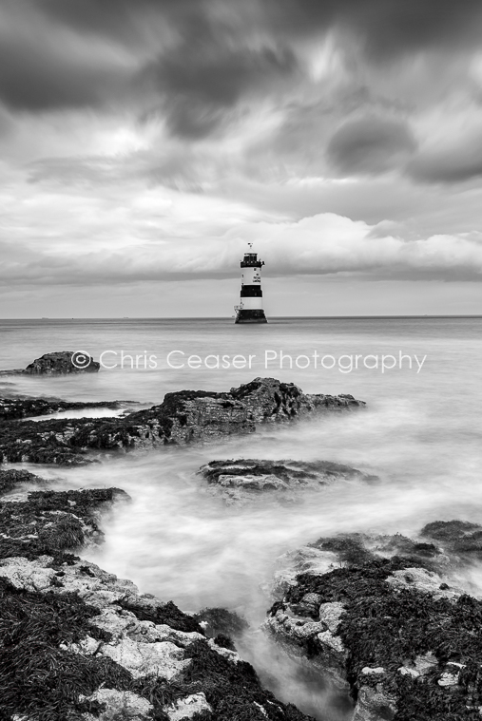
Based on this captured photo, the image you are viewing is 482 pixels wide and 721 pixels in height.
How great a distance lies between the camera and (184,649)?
14.3ft

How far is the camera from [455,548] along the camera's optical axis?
7.45 meters

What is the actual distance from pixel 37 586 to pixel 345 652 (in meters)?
3.35

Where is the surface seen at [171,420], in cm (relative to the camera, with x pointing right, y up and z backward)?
(-203, -177, -1377)

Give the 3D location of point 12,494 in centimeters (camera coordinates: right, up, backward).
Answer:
(-426, -251, -883)

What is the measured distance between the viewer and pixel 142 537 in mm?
8008

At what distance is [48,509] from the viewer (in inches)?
310

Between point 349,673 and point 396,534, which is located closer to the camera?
point 349,673

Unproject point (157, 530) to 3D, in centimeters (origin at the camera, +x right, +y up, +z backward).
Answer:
(-146, -299, -823)

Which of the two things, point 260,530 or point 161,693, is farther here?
point 260,530

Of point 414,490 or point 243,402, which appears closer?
point 414,490

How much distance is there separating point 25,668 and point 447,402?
19238 mm

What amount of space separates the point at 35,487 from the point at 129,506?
1.97 metres

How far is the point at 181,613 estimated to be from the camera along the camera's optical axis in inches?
208

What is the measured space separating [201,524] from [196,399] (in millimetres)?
6607

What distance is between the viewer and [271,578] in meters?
6.68

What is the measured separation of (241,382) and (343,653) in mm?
20317

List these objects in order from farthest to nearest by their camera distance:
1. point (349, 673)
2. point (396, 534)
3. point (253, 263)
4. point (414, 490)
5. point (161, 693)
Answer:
point (253, 263) > point (414, 490) > point (396, 534) > point (349, 673) > point (161, 693)

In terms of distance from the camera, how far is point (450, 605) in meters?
5.19

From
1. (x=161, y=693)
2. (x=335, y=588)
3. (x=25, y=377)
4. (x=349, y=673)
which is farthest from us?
(x=25, y=377)

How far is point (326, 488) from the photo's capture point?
393 inches

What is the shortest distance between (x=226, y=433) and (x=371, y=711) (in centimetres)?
1033

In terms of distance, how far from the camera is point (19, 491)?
906 cm
